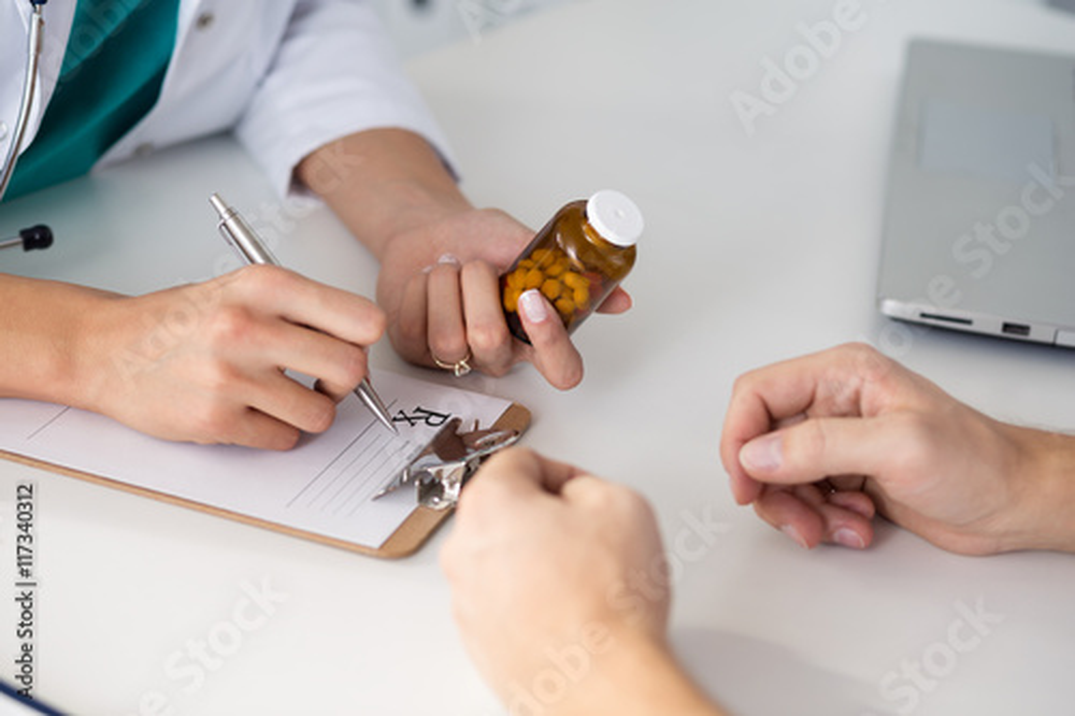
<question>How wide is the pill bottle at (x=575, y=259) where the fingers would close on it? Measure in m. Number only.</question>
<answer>0.042</answer>
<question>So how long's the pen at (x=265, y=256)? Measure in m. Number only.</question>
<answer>0.139</answer>
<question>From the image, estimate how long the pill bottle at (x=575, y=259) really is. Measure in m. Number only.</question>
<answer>0.079</answer>
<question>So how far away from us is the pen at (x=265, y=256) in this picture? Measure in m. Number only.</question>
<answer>0.790</answer>
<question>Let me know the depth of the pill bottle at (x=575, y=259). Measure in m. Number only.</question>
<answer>0.781</answer>
